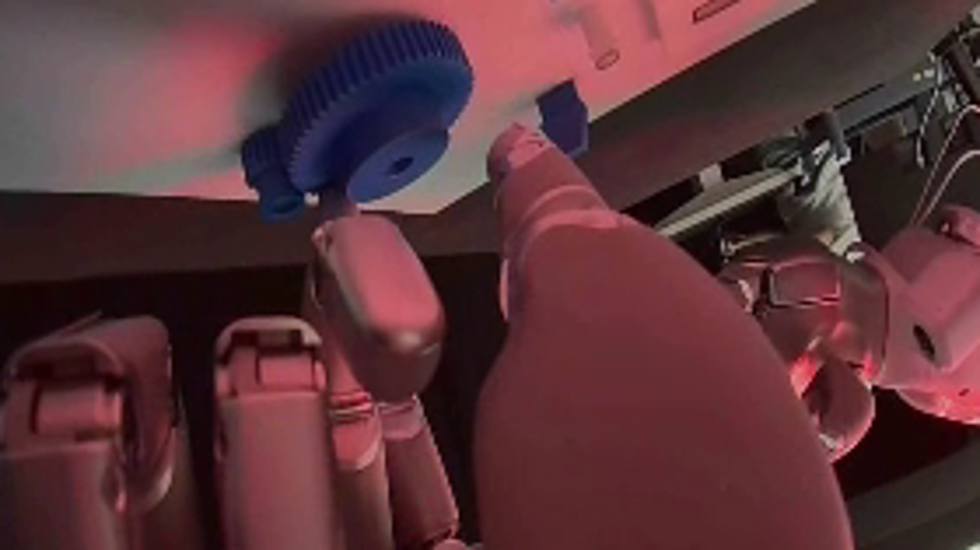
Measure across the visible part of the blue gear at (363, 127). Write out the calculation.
True size ≈ 6.1 cm
Endpoints: (295, 188), (457, 44)
Apparent size = √((457 - 295)² + (188 - 44)²) = 217 px
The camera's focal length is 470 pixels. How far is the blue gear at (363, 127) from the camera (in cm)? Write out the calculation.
Distance from the camera = focal length · true size / apparent size = 470 · 6.1 / 217 = 13.2 cm
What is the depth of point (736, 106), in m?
0.333
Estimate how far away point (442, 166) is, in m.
0.238
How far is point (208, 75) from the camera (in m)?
0.110
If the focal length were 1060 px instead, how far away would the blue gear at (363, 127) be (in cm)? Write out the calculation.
Distance from the camera = focal length · true size / apparent size = 1060 · 6.1 / 217 = 29.8 cm
